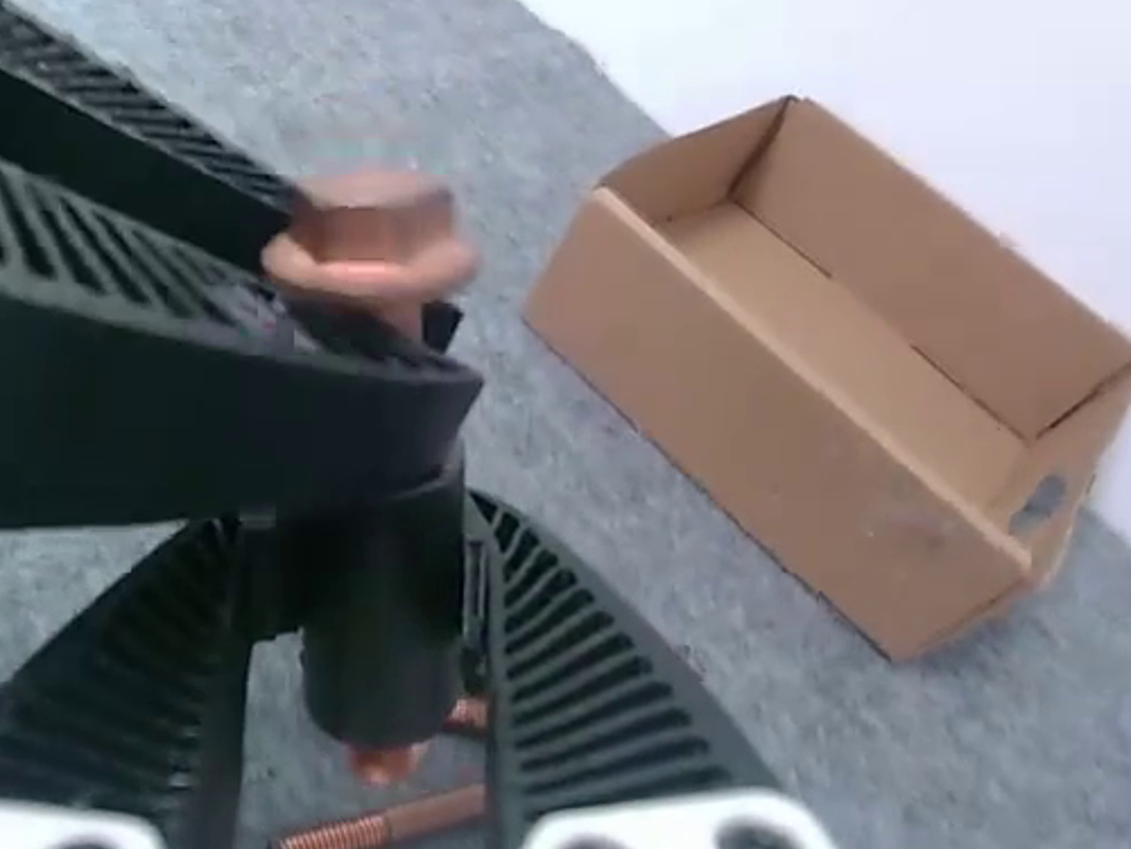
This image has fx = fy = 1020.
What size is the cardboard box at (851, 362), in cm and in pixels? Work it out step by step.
Actual size: about 19.6 cm
Endpoints: (624, 166), (1064, 546)
Size in the image = sqrt((1064 - 624)^2 + (546 - 166)^2) = 581 px
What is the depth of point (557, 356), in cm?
39.8
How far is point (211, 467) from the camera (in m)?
0.083
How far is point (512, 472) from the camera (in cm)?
35.0
